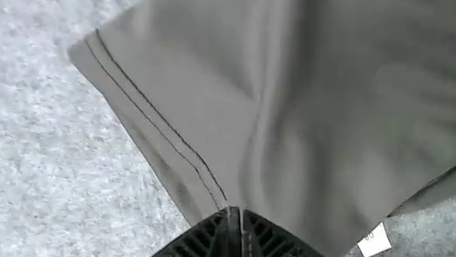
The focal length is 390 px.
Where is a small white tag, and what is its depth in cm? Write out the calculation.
Pixel: (372, 240)
Opposite edges: (359, 247), (386, 235)
Apparent size = sqrt((386 - 359)^2 + (247 - 235)^2) = 30 px
Real size: about 1.6 cm
Distance = focal length * real size / apparent size = 390 * 1.6 / 30 = 20.8 cm
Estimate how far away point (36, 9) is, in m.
0.202
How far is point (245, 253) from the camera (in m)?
0.120
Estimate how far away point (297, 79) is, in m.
0.201
